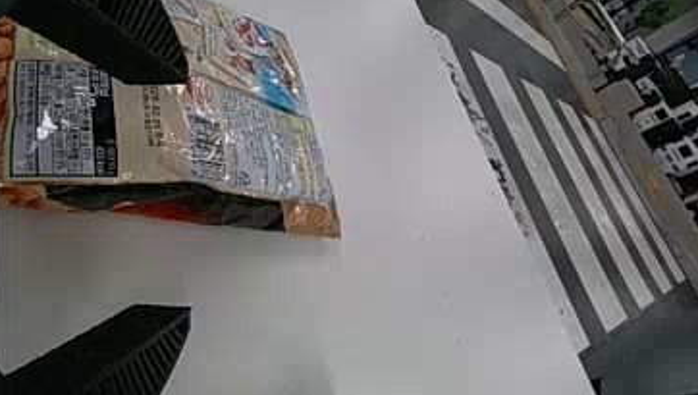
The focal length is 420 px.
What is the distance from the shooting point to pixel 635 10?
11.72 metres

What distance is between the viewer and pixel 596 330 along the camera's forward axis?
252.3 cm

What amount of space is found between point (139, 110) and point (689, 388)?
4.30 metres

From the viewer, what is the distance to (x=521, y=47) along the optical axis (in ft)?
15.20

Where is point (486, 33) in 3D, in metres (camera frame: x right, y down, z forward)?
(1.292, -1.540, 3.912)

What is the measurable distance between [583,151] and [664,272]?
4.987 ft

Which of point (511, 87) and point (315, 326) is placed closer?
point (315, 326)

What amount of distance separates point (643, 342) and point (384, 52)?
3425 mm

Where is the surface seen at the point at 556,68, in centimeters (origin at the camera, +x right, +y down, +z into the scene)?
(273.1, -170.6, 550.5)

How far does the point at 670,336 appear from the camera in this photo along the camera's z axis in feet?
11.39

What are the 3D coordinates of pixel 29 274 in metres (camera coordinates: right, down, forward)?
(-0.133, 0.032, 0.171)

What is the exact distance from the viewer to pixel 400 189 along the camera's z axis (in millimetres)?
389

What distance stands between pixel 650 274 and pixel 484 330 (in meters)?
4.53

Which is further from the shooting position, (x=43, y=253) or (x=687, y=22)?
(x=687, y=22)

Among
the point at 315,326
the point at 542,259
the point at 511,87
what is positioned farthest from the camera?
the point at 511,87

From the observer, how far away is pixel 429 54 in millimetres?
588

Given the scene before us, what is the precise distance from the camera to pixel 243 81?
247 millimetres

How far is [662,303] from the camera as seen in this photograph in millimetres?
3767

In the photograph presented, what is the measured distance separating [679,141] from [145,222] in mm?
9355

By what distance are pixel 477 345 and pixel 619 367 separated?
276.3 cm

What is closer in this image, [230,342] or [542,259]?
[230,342]

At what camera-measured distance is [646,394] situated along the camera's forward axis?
8.566ft

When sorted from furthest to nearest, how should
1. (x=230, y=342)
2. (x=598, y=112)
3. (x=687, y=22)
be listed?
(x=687, y=22) → (x=598, y=112) → (x=230, y=342)
